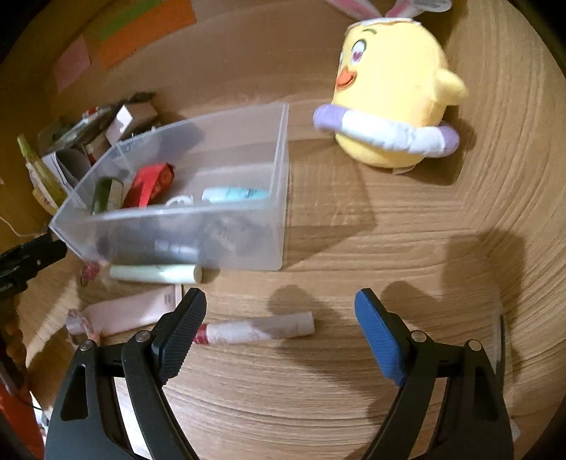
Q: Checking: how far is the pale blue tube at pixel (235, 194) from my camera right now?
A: 202 mm
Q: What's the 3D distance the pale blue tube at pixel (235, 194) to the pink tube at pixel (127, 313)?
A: 148 mm
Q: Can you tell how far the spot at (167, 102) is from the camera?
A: 290 mm
